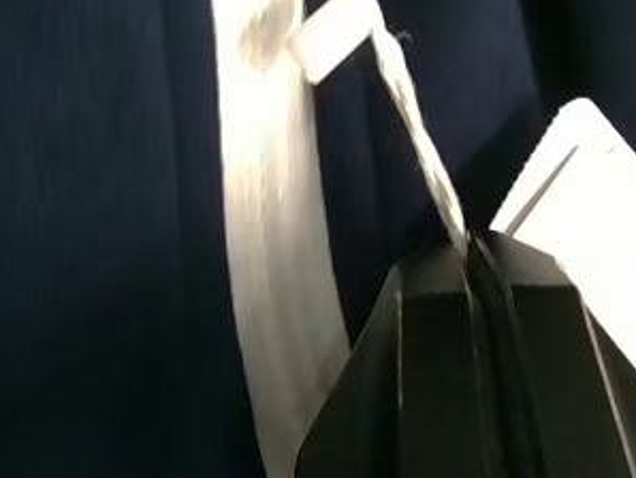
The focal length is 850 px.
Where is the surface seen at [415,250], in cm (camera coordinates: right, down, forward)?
(1.1, 0.1, 9.6)

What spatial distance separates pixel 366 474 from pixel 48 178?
0.143ft

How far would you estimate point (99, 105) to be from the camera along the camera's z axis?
8.7 centimetres

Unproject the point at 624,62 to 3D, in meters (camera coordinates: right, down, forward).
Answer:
(0.042, -0.024, 0.111)

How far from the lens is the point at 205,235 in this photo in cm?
9.3

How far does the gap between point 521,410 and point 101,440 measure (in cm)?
4.5

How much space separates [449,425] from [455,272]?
2.6 cm

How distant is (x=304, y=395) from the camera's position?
0.319ft

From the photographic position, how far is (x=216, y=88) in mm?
93

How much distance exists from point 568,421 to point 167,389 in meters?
0.044

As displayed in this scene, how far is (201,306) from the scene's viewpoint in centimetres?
9.3

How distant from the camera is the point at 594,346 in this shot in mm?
70

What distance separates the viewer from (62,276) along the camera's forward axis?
87 millimetres

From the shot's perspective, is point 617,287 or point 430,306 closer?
point 430,306

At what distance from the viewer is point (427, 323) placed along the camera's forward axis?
0.250 ft
